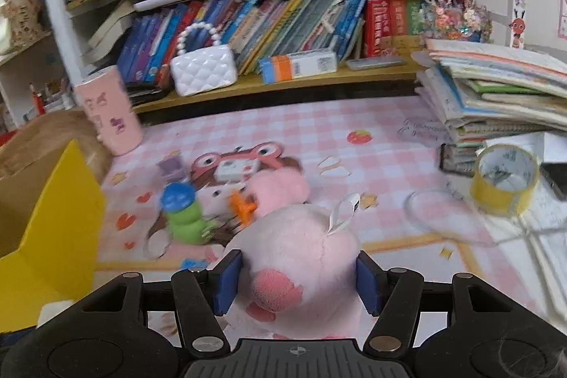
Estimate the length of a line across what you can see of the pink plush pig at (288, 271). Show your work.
True size ≈ 4.8 cm
Opposite edges: (240, 273), (355, 270)
Size in pixels = √((355 - 240)² + (273 - 270)²) = 115 px
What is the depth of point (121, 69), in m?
0.591
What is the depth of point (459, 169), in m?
0.361
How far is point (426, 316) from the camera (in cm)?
22.3
